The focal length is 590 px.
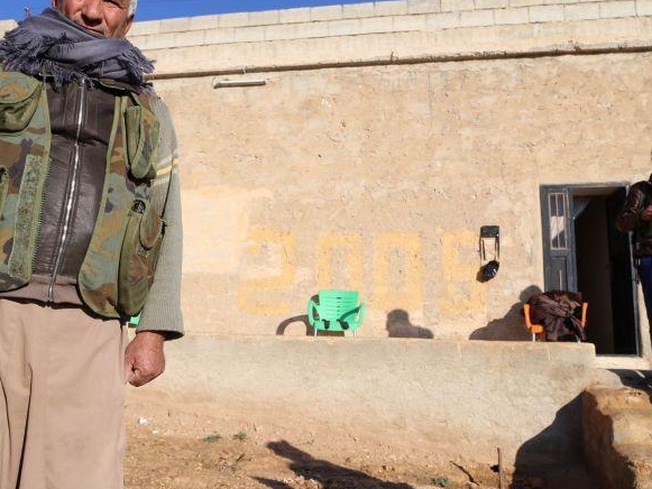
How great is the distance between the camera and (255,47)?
306 inches

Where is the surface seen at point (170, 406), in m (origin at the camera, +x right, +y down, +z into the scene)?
(-1.44, 1.49, 5.34)

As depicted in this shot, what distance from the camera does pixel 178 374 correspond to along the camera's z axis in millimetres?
5325

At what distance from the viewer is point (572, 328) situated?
640cm

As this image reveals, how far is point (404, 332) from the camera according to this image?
22.8ft

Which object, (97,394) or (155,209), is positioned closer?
(97,394)

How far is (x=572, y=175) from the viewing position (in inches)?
275

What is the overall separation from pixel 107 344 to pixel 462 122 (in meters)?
6.38

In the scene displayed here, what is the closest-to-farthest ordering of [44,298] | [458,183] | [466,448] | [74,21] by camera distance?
[44,298] < [74,21] < [466,448] < [458,183]

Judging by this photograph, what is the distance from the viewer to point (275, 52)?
7.72 metres

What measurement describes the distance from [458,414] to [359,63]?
4.50 meters

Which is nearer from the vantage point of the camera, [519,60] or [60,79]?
[60,79]

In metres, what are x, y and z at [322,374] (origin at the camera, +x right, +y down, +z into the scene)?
(-0.03, 1.13, 5.17)

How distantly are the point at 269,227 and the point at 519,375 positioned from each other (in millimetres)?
3530

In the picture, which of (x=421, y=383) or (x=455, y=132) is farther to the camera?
(x=455, y=132)

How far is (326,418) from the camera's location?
202 inches

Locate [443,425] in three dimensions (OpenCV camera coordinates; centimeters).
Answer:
(98, 151, 501)

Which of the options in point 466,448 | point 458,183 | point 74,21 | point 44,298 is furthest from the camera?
point 458,183

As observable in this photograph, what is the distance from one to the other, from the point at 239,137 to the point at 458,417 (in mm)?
4405

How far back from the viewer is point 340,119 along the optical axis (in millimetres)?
7446

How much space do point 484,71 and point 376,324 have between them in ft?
10.9

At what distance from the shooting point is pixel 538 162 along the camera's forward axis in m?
7.07

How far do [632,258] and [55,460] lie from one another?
22.8 ft
